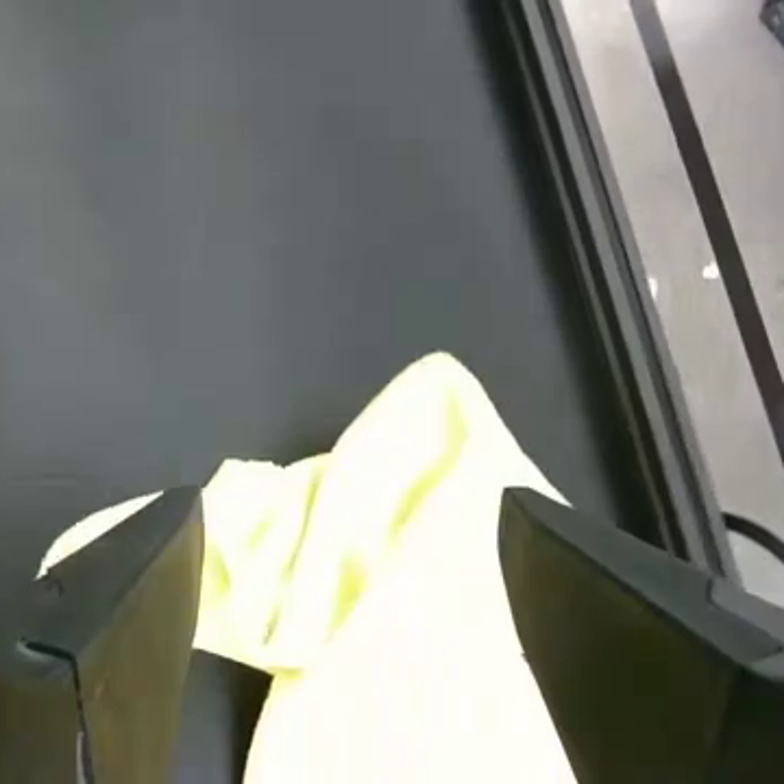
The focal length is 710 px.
> How much more forward travel do the fingers need to be level with the yellow cloth at 356,599? Roughly is fine.
53 mm
> Please tell me how far I should go up or down in the end effector's frame to center on the yellow cloth at 356,599. Roughly is fine.
down 55 mm
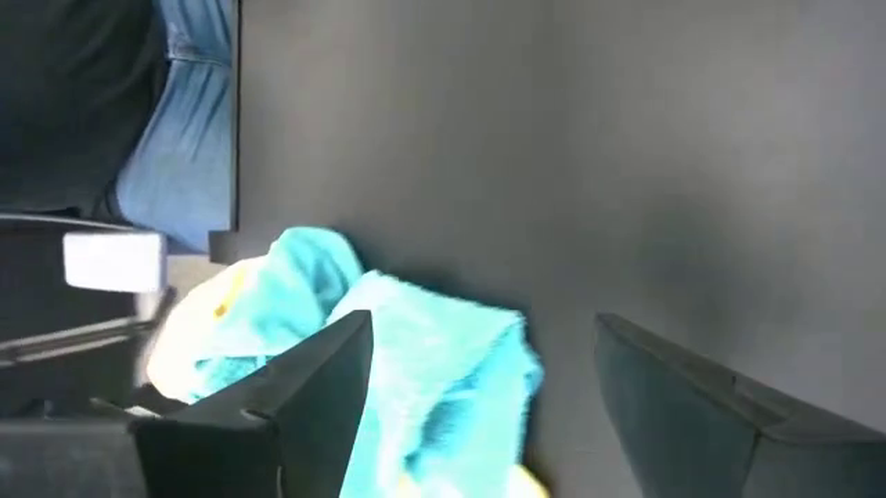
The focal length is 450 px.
> How much more forward travel do the fingers need to be level with the blue towel at 457,368? Roughly is fine.
80 mm
> Please tell me how far I should go up or down in the end effector's frame to center on the blue towel at 457,368. Roughly is fine.
down 68 mm
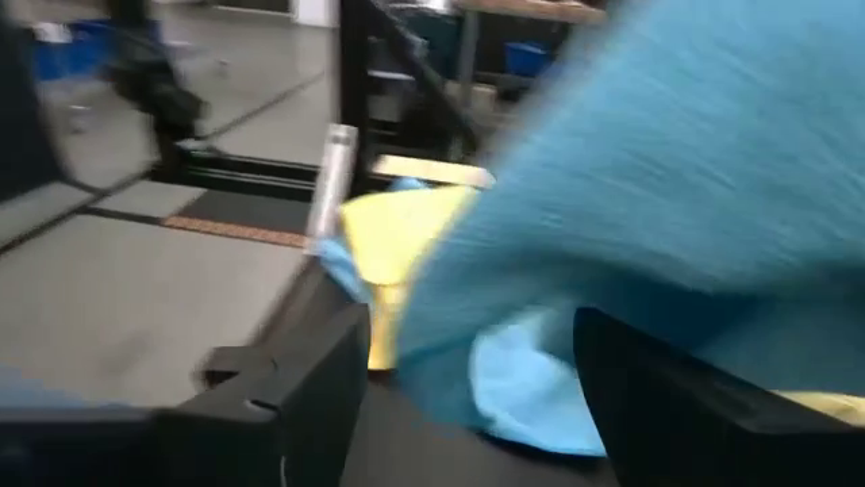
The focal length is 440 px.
> How much more forward travel do the fingers need to be level with the yellow cloth at 395,222? Roughly is fine.
322 mm
> Please tell me how far I should go up or down in the end effector's frame to center on the blue towel at 668,214. Roughly is fine.
up 33 mm
